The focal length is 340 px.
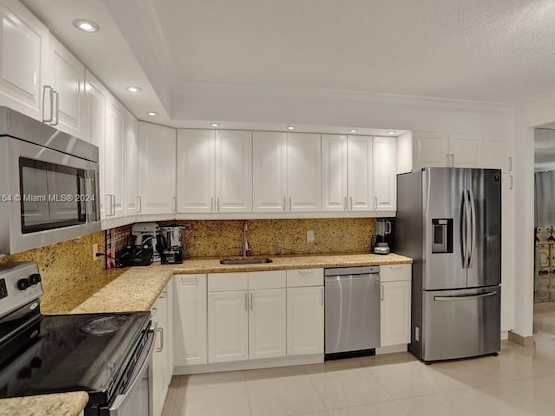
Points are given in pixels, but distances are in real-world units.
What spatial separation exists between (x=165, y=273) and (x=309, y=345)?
1461 millimetres

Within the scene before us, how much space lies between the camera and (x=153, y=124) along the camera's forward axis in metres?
3.15

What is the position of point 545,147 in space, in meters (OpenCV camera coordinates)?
(3.13, -0.71, 3.95)

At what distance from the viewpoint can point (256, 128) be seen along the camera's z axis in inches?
131

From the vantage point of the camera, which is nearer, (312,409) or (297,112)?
(312,409)

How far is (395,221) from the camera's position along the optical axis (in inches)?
147

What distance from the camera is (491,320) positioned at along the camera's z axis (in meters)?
3.32

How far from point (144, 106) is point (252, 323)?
6.70ft

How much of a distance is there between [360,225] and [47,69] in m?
3.21

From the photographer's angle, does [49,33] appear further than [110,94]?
No

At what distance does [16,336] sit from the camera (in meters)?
1.50

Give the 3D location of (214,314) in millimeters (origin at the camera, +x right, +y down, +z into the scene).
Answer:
(-551, 928, 3045)

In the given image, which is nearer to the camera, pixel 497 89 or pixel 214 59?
pixel 214 59

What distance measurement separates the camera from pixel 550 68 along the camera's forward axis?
8.53 ft

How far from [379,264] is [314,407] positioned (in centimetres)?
137

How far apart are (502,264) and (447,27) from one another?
2.72 metres

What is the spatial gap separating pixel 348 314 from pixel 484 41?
2433 millimetres

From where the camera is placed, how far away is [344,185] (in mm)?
3540

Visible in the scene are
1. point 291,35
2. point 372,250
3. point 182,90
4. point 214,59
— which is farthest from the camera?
point 372,250

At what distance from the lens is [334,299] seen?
322 centimetres

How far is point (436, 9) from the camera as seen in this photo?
71.3 inches

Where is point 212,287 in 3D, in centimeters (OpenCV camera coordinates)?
(-57, 69, 303)

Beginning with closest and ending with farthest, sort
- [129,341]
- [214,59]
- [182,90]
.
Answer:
[129,341] < [214,59] < [182,90]
